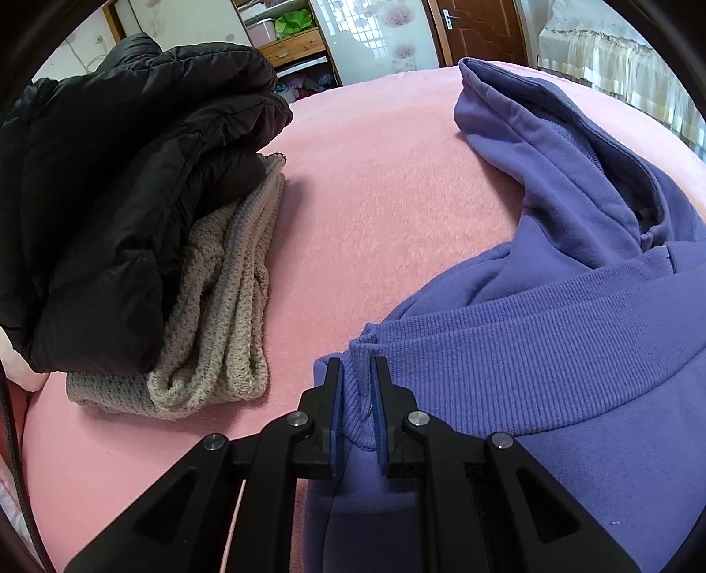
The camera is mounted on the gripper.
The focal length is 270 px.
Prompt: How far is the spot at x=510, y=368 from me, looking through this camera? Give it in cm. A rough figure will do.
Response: Close to 9 cm.

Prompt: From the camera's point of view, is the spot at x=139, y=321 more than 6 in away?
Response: No.

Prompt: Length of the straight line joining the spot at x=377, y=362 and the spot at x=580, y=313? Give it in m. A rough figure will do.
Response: ~0.10 m

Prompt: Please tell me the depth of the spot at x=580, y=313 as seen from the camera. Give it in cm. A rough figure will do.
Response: It's 9 cm away.

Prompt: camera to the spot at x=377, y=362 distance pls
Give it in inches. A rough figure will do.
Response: The spot at x=377, y=362 sits about 4 in away.

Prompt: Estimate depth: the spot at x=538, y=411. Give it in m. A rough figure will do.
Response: It's about 0.08 m away.

